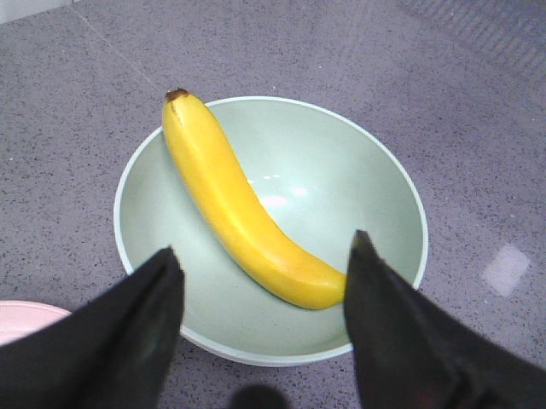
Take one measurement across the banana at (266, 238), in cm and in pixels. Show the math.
Physical span ≈ 16.9 cm
Opposite edges: (163, 113), (323, 308)
Span in pixels = √((323 - 163)² + (308 - 113)²) = 252 px
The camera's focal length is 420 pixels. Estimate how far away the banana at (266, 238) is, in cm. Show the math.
Distance = focal length · physical span / span in pixels = 420 · 16.9 / 252 = 28.2 cm
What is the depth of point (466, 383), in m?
0.066
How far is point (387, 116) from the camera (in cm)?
48.3
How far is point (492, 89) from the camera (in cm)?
54.4
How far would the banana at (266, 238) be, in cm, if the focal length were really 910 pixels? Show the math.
Distance = focal length · physical span / span in pixels = 910 · 16.9 / 252 = 61.0 cm
